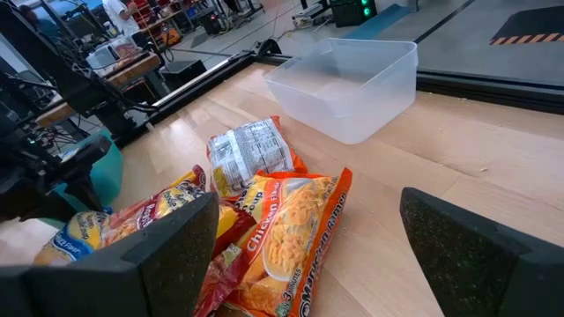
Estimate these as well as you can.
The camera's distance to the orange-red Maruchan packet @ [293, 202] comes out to 23.5 cm.
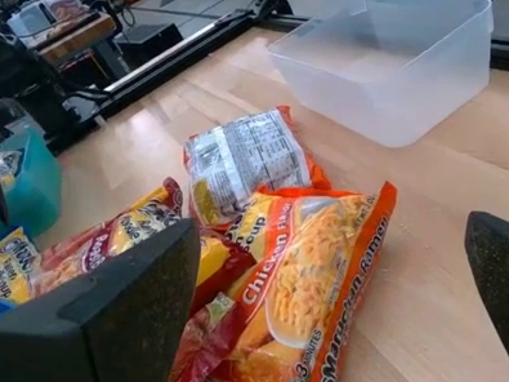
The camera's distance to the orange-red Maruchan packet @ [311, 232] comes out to 23.3 cm.
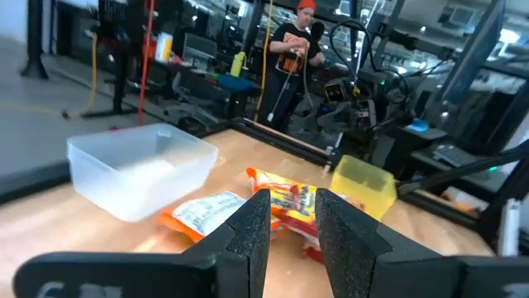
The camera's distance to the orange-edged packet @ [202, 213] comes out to 33.8 cm.
